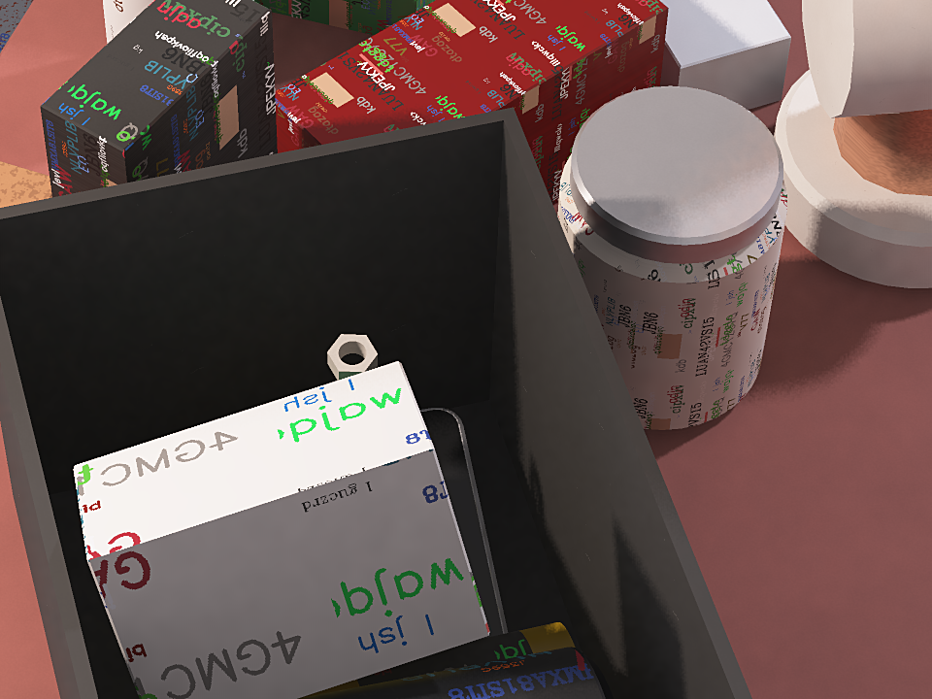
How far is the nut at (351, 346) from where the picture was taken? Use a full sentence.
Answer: The nut at (351, 346) has a depth from the camera of 106.4 centimetres.
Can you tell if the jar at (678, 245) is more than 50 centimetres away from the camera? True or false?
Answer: true
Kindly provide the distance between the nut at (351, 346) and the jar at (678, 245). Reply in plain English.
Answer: Straight-line distance, the nut at (351, 346) to the jar at (678, 245): 12.8 centimetres.
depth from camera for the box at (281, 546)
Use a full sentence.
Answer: The box at (281, 546) lies at roughly 90.8 centimetres from the camera.
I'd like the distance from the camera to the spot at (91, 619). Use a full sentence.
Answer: The distance from the camera to the spot at (91, 619) is 110.2 centimetres.
